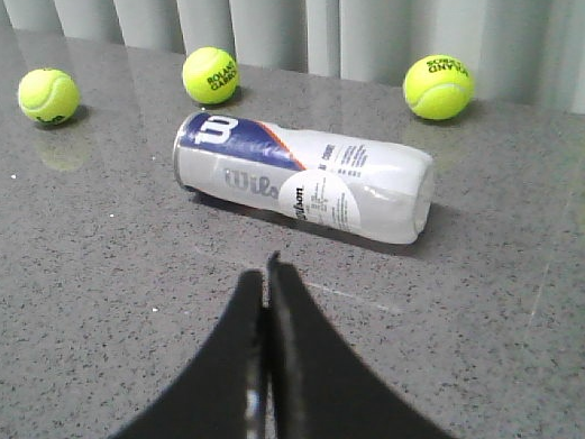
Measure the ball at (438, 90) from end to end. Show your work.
True span ≈ 6.5 cm
Edges: (438, 55), (438, 119)
Span in pixels = 119 - 55 = 64 px
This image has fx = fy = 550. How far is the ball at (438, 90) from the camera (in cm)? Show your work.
Distance from the camera = focal length × true span / span in pixels = 550 × 6.5 / 64 = 55.9 cm
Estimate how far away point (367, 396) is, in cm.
6.9
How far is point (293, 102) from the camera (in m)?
0.662
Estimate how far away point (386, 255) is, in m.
0.416
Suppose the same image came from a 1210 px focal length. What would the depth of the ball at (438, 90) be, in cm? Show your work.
Distance from the camera = focal length × true span / span in pixels = 1210 × 6.5 / 64 = 122.9 cm
